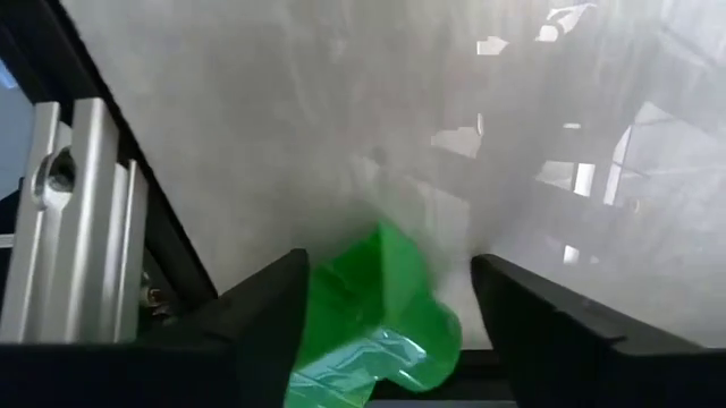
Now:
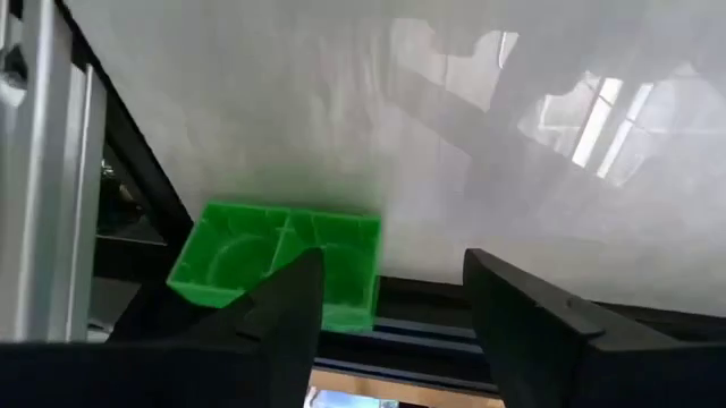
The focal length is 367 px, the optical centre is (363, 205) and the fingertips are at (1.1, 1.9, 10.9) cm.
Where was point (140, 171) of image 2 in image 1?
[173, 266]
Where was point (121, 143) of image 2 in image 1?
[159, 239]
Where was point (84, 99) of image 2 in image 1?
[126, 198]
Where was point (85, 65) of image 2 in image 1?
[129, 161]
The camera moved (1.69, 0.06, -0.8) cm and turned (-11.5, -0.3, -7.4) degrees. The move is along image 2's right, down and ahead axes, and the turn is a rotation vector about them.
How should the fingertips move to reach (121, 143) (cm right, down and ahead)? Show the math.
In image 1: (159, 239)
Lens distortion: small
With the camera's turn undone = (159, 239) rotated by (11.5, 0.3, 7.4) degrees = (162, 139)
Shift in x = 162 - 121 = 41 px
Pixels from centre = 162 - 363 = -201 px
Depth = (focal length · move right - pixels from centre · move ahead) / shift = (367 · 1.69 - (-201) · (-0.8)) / 41 = (620.23 - 160.8) / 41 = 459.43 / 41 = 11.2 cm
Right of the camera = (x - centre x) · depth / focal length = (121 - 363) · 11.2 / 367 = -7.4 cm
Down from the camera = (y - centre y) · depth / focal length = (143 - 205) · 11.2 / 367 = -1.9 cm
From the fingertips = (right, down, depth) - fingertips = (-7.4, -1.9, 11.2) - (1.1, 1.9, 10.9) = (-8.5, -3.8, 0.3) cm
Between the fingers? no
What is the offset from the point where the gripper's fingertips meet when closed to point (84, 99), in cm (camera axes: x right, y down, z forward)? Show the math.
In image 1: (126, 198)
Lens distortion: small
With the camera's turn undone = (126, 198) rotated by (11.5, 0.3, 7.4) degrees = (129, 92)
Shift in x = 129 - 84 = 45 px
Pixels from centre = 129 - 363 = -234 px
Depth = (focal length · move right - pixels from centre · move ahead) / shift = (367 · 1.69 - (-234) · (-0.8)) / 45 = (620.23 - 187.2) / 45 = 433.03 / 45 = 9.6 cm
Right of the camera = (x - centre x) · depth / focal length = (84 - 363) · 9.6 / 367 = -7.3 cm
Down from the camera = (y - centre y) · depth / focal length = (99 - 205) · 9.6 / 367 = -2.8 cm
From the fingertips = (right, down, depth) - fingertips = (-7.3, -2.8, 9.6) - (1.1, 1.9, 10.9) = (-8.4, -4.7, -1.3) cm
Between the fingers? no
